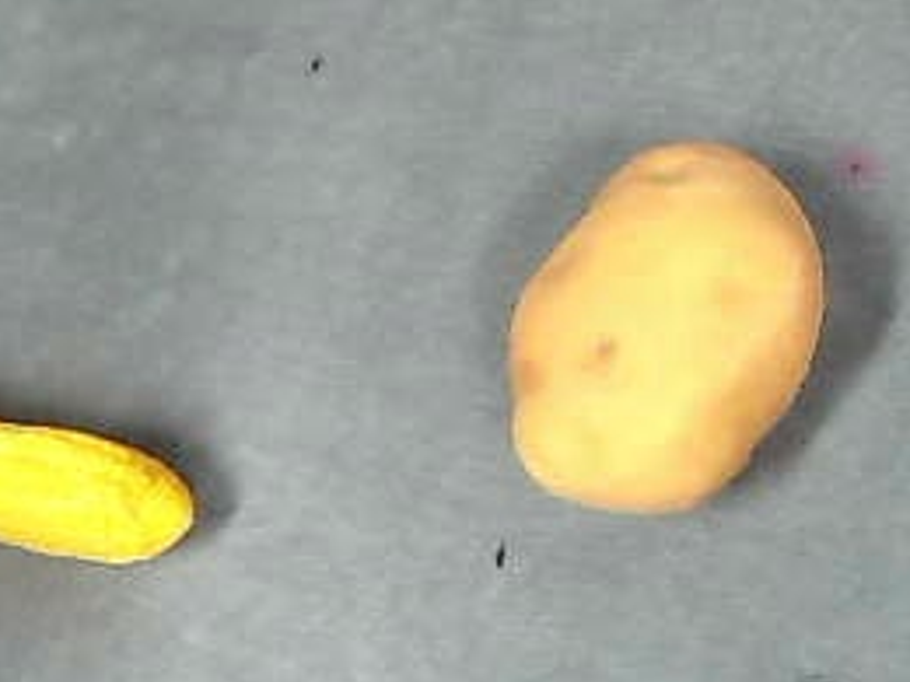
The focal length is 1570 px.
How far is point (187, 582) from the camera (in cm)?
44.1
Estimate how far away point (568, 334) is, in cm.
36.2
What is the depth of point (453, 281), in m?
0.438
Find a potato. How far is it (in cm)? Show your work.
Pixel: (663, 327)
Edges: (551, 487), (780, 182)
Span in pixels = √((780 − 551)² + (487 − 182)²) = 381 px
Physical span ≈ 8.8 cm
Distance from the camera = focal length × physical span ÷ span in pixels = 1570 × 8.8 ÷ 381 = 36.3 cm
